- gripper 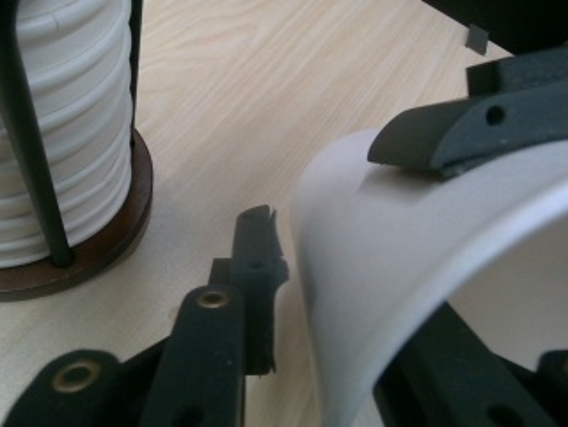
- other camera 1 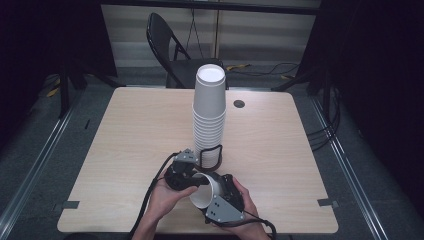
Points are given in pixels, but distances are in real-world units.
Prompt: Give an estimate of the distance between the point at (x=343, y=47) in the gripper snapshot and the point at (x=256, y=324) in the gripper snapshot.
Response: Roughly 27.1cm.

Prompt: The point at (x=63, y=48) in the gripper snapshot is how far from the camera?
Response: Roughly 8.3cm.

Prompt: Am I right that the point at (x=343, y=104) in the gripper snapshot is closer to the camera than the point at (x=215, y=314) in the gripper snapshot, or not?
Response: No.

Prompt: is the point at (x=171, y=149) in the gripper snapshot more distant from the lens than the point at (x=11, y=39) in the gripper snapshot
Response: Yes.

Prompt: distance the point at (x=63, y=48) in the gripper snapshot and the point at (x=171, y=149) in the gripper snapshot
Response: Roughly 11.5cm.

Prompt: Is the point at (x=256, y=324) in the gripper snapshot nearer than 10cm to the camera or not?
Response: Yes.

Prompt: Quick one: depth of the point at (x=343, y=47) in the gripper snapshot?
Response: Roughly 29.7cm.

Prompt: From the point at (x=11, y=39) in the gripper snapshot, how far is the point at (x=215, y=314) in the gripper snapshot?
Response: Roughly 6.0cm.

